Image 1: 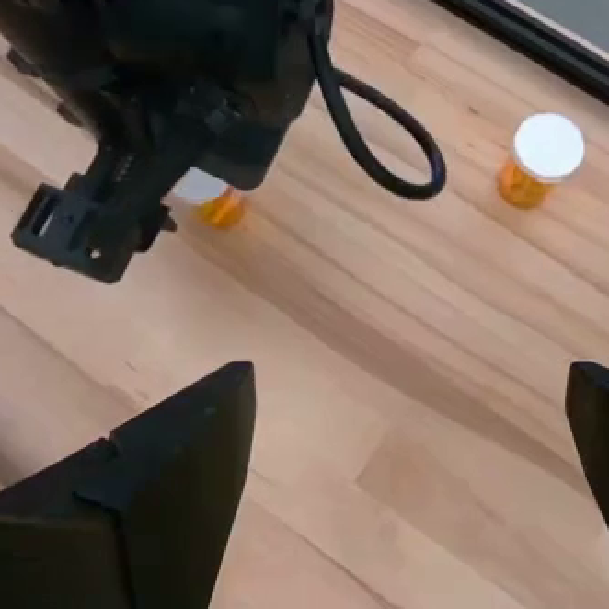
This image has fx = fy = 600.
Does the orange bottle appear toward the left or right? right
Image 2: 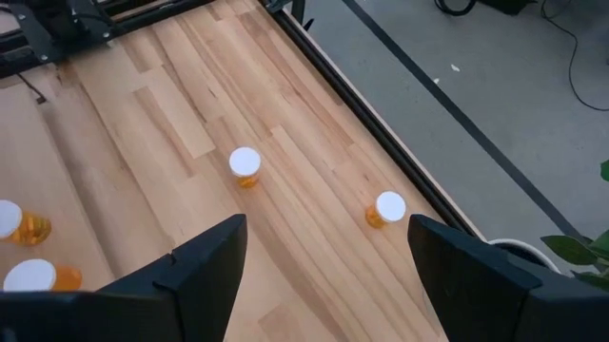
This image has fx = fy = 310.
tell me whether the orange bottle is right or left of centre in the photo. left
